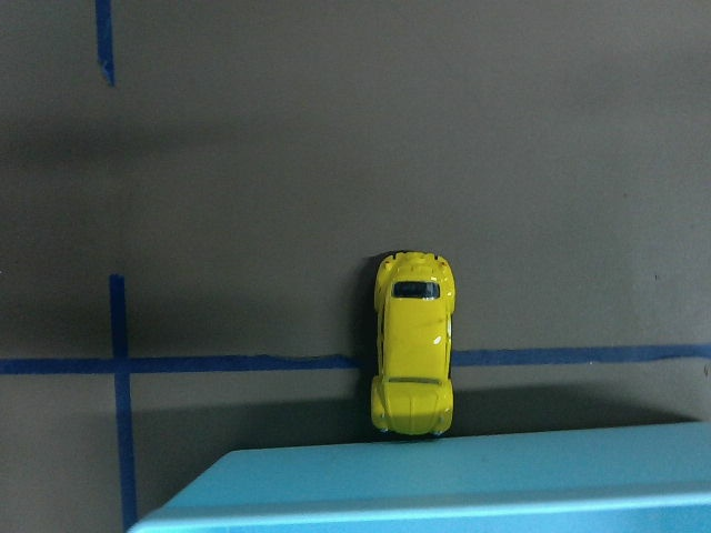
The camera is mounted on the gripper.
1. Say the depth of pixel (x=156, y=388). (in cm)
32.9
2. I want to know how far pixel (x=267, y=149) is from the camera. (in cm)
32.0
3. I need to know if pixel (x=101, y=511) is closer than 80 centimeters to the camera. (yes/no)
Yes
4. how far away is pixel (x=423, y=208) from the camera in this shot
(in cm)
31.3
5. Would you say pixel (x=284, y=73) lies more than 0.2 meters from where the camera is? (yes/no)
Yes
